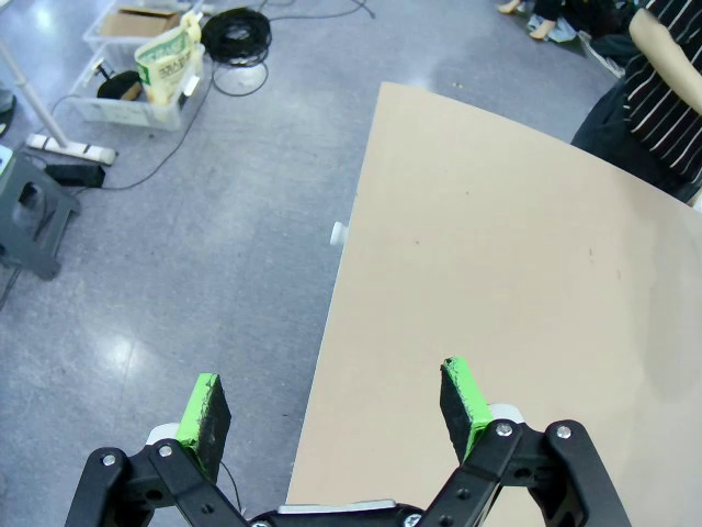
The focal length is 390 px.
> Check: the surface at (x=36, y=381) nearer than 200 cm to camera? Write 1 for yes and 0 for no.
1
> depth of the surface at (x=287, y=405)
It's roughly 127.7 cm from the lens.
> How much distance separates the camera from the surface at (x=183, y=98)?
152.3 cm from the camera.
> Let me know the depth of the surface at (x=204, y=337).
The camera is 131.1 cm from the surface at (x=204, y=337).
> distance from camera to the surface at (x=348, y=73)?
171.5 cm.
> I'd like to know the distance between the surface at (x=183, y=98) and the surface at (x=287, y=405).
~137.5 cm
